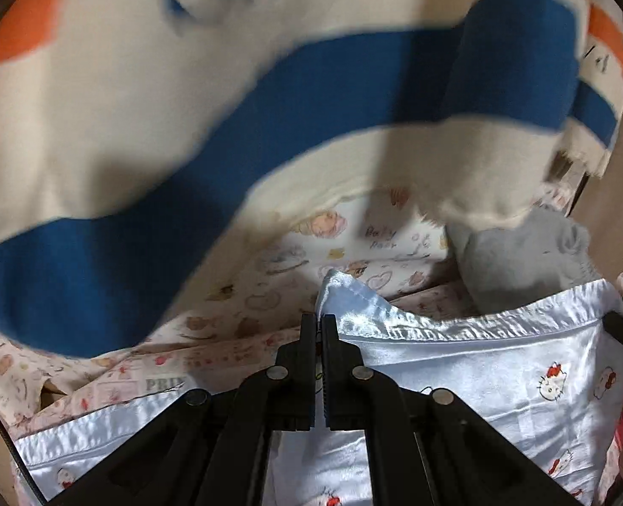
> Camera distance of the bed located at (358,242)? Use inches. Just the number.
8.8
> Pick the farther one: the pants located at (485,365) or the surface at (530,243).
surface at (530,243)
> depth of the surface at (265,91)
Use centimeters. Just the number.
9.2
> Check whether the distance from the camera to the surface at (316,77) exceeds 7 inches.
No
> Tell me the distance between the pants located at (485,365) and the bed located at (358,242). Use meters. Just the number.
0.144
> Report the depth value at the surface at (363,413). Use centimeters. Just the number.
6.7
